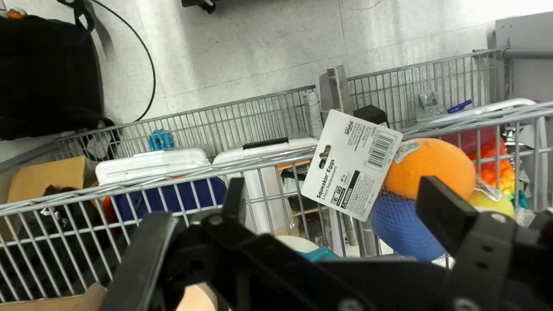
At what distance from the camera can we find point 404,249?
0.317 m

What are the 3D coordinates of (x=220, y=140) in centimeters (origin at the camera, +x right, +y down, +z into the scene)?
(-19.2, -5.3, 108.7)

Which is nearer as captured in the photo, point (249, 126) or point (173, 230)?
point (173, 230)

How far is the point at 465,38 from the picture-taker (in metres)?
0.976

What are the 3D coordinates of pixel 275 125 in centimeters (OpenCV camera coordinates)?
(-0.2, -10.2, 105.5)

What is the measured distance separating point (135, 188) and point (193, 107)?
77.8cm

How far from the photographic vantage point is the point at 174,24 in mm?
1024

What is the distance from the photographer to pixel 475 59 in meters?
0.950

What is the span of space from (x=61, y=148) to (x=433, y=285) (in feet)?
4.096

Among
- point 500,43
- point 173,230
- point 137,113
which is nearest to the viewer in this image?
point 173,230

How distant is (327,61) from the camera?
1029mm

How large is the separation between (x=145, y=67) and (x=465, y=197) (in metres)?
1.052

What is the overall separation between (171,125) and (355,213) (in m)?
0.896

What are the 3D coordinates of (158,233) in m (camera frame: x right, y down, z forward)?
(-0.038, 0.025, 0.104)

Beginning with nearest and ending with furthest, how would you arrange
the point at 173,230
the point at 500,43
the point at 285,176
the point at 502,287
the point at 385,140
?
the point at 502,287 < the point at 173,230 < the point at 385,140 < the point at 285,176 < the point at 500,43

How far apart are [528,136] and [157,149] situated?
1101mm

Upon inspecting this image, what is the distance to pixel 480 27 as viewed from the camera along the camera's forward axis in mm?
965

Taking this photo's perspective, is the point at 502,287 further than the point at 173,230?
No

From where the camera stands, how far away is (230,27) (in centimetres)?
101.4

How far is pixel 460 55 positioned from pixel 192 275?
40.66 inches

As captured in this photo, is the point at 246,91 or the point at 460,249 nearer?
the point at 460,249

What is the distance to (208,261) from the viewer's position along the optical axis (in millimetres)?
115

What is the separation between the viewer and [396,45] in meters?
0.999
